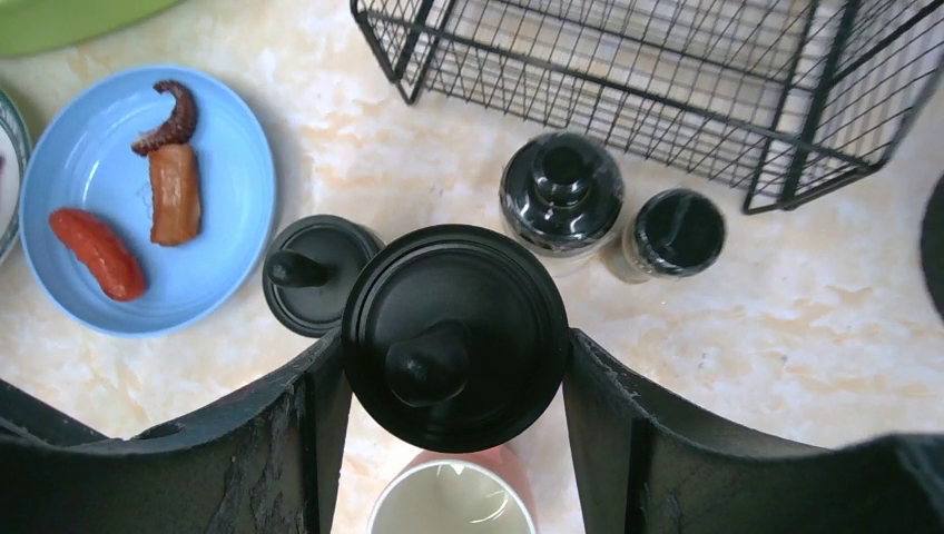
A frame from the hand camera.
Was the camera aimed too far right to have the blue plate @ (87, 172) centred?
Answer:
Yes
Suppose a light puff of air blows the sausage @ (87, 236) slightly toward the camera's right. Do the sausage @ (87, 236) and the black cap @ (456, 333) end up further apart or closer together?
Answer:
Closer together
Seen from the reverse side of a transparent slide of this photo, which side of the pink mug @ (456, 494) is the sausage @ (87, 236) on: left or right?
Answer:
Right
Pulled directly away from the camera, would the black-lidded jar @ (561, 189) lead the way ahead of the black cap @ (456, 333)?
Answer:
Yes
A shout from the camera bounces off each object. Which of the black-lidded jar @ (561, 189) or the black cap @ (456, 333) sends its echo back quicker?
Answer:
The black cap
